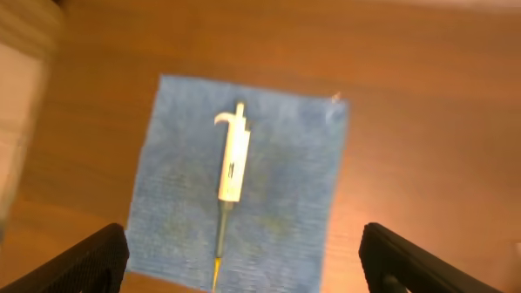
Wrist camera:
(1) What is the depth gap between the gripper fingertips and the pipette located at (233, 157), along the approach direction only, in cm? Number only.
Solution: 28
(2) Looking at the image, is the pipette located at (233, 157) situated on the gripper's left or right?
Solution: left
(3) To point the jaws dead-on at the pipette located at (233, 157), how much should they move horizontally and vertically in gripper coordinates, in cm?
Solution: left 2 and down 13
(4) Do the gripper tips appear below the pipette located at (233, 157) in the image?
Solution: yes
